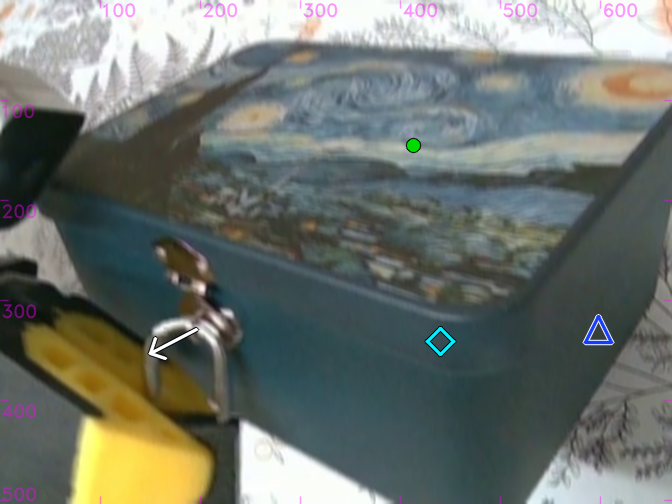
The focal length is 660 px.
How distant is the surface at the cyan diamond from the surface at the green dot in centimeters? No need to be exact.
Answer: 7 cm
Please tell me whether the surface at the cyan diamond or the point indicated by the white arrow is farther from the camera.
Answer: the point indicated by the white arrow
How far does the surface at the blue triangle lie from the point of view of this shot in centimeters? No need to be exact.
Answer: 18 cm
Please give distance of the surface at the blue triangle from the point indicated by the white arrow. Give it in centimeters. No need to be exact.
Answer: 12 cm
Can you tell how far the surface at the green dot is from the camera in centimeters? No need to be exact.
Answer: 18 cm
